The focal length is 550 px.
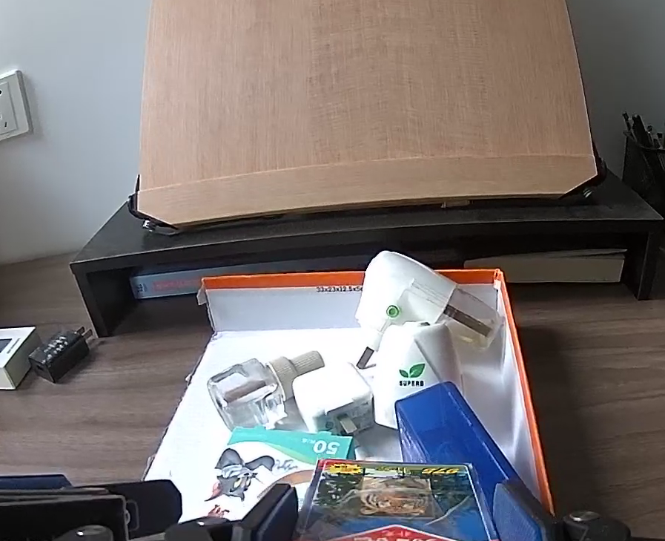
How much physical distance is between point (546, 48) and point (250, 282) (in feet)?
1.066

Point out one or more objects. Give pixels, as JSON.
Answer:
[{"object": "tray", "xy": [526, 374]}]

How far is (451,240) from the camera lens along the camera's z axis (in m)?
0.421

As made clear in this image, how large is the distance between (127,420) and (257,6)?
1.220ft

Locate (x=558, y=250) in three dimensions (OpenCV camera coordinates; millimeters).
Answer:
(186, -21, 432)

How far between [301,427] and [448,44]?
33.8 centimetres

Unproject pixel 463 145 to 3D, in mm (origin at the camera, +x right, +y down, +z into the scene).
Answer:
(105, -104, 438)

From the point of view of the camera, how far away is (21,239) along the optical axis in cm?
67.3

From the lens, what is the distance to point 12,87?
57.5cm

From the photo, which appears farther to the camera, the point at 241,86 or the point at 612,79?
the point at 612,79

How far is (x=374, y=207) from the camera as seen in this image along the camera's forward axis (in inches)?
16.94

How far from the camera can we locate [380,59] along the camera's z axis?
1.486 ft

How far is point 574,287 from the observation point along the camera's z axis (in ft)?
1.469

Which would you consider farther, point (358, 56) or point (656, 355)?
point (358, 56)

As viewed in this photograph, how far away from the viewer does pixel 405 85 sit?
0.448m

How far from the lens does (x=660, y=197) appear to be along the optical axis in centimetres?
51.9

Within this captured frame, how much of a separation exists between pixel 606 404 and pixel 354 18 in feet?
1.235

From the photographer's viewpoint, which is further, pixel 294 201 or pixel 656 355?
pixel 294 201
